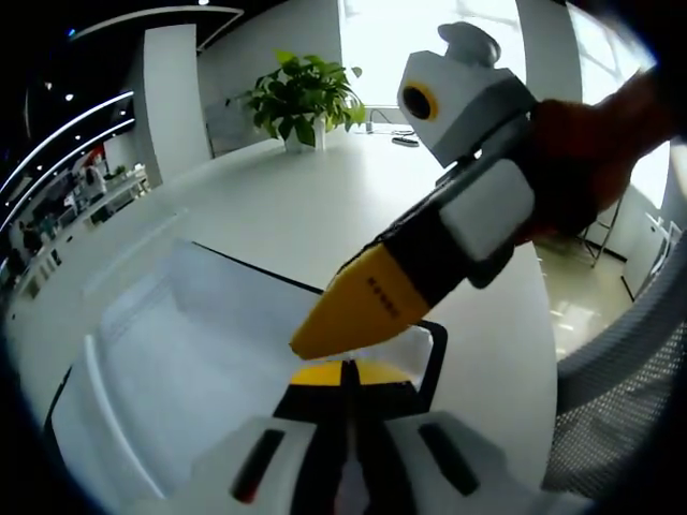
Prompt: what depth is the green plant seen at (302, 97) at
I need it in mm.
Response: Roughly 456mm.

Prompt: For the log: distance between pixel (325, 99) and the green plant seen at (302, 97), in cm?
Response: About 6.9cm apart.

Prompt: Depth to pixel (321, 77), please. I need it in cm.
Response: Maybe 51.5cm.

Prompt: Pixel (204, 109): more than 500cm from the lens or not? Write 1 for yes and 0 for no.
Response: 0

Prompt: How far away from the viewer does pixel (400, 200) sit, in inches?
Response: It's about 12.2in away.

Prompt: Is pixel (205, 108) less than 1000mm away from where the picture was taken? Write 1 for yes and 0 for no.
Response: 0

